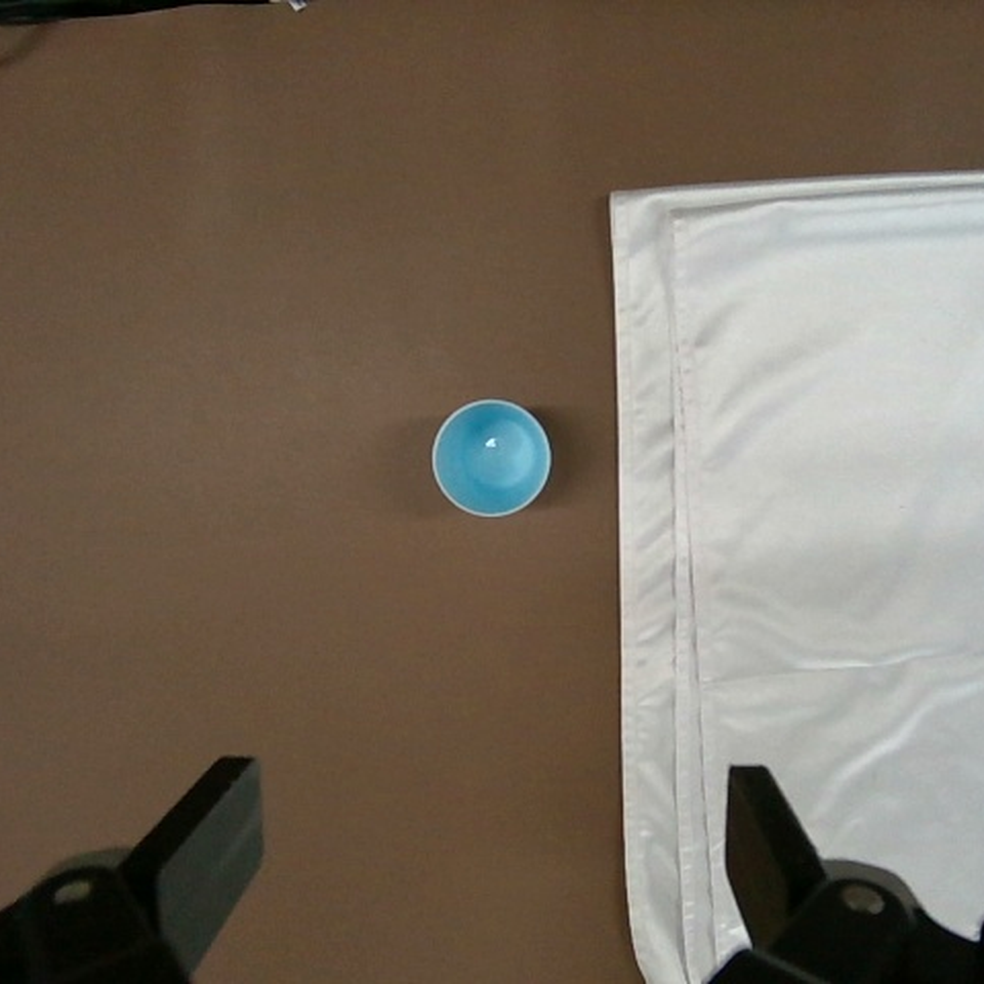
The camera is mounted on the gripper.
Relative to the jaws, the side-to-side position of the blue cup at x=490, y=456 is 31 millimetres to the left.
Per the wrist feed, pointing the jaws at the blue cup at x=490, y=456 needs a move up.
